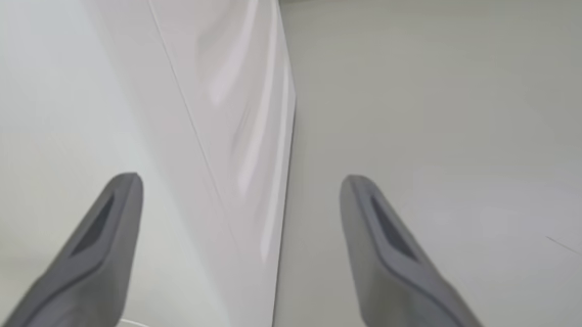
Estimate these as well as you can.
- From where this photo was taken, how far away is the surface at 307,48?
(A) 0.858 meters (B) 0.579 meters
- A
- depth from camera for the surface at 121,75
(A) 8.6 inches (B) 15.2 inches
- A
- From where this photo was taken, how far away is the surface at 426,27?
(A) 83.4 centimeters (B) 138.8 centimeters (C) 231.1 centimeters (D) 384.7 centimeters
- A
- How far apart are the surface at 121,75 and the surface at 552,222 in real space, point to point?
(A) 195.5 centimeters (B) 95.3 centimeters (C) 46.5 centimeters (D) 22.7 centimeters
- C
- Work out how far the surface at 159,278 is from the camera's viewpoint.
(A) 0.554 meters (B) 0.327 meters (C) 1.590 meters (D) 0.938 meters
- B
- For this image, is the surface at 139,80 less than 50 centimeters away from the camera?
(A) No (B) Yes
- B
